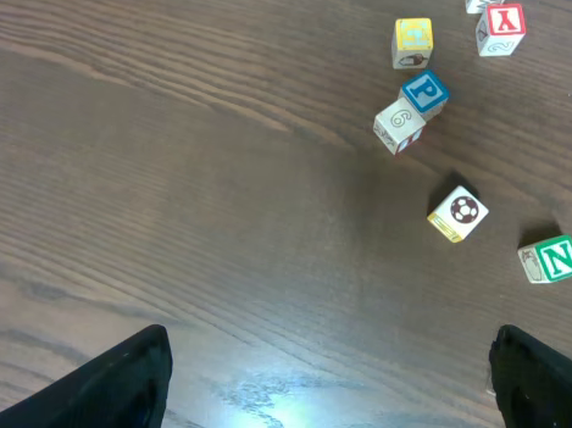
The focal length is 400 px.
- The yellow-topped cube located at 412,37 should sit in the middle of the final image. Trimming is not allowed, only adding canvas: which side, left or right? Return JSON.
- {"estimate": "right"}
- Which half of the photo would you search to find the yellow-topped cube located at 412,37, right or left? Return JSON.
- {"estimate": "right"}
